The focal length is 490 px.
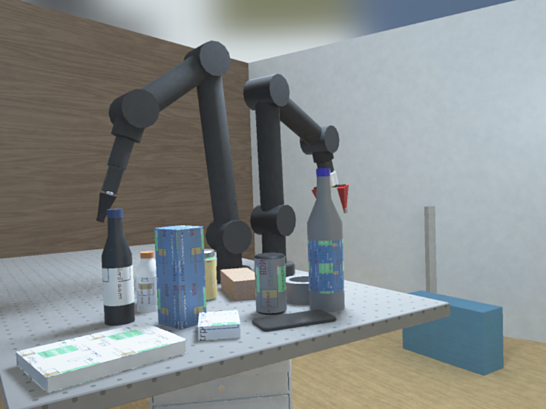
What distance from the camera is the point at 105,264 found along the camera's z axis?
974 mm

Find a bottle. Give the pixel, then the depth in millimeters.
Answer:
(146,283), 1067 millimeters

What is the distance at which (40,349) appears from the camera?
2.538 ft

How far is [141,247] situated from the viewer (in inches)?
90.40

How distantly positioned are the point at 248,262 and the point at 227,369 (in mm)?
964

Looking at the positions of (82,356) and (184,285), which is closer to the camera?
(82,356)

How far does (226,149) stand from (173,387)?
766 mm

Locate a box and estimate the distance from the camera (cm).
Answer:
(180,275), 93.0 cm

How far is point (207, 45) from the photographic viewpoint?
4.285ft

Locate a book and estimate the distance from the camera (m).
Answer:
(97, 356), 0.732 m

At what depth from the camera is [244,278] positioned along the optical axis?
1.173 metres

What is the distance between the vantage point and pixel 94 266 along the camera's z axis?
176.0 centimetres

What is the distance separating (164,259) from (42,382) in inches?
12.95

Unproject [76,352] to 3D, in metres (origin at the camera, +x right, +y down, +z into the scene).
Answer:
(-0.303, 0.228, 0.755)

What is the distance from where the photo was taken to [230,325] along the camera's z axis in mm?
866

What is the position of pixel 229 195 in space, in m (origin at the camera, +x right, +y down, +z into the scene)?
(-0.121, -0.026, 1.368)

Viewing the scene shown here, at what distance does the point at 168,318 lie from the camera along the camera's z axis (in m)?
0.955

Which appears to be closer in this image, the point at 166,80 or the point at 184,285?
the point at 184,285

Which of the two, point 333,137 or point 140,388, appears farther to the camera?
point 333,137

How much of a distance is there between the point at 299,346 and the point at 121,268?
0.390m

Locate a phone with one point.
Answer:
(293, 320)
